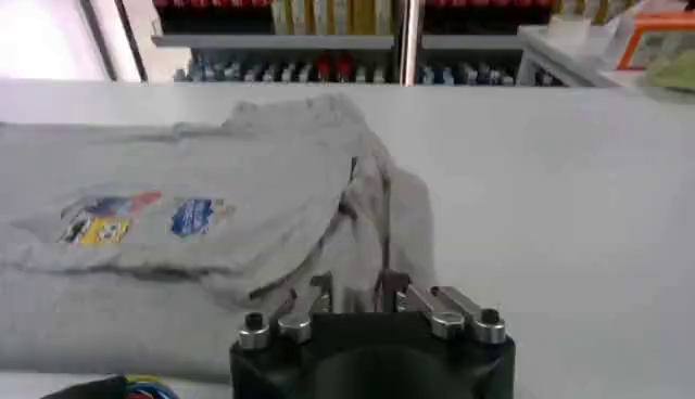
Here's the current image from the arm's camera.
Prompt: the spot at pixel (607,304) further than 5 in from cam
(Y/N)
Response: Y

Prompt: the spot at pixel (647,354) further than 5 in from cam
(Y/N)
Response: Y

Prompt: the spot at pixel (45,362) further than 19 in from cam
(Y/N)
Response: N

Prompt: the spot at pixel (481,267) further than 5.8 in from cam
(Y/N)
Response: Y

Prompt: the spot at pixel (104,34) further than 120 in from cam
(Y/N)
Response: N

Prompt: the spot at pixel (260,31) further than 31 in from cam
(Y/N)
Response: Y

